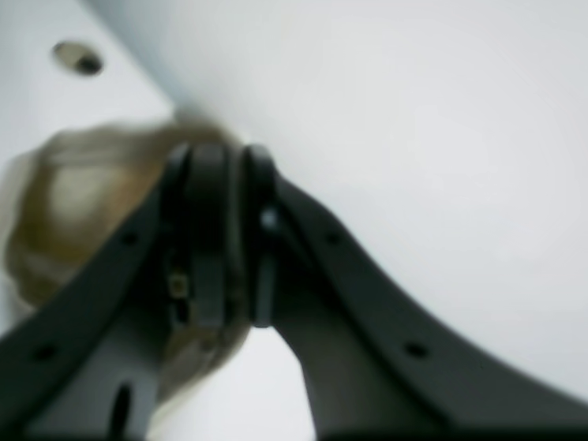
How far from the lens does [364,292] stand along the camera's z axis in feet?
0.24

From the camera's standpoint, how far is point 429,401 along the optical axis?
54 mm

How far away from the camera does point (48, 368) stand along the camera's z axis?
5.4 centimetres

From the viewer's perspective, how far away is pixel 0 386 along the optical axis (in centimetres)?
5.0

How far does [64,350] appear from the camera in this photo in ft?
0.19

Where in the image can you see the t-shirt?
[73,212]

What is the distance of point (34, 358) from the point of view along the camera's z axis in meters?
0.06

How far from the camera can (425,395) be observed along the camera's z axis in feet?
0.18

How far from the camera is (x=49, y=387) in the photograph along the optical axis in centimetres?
5.1
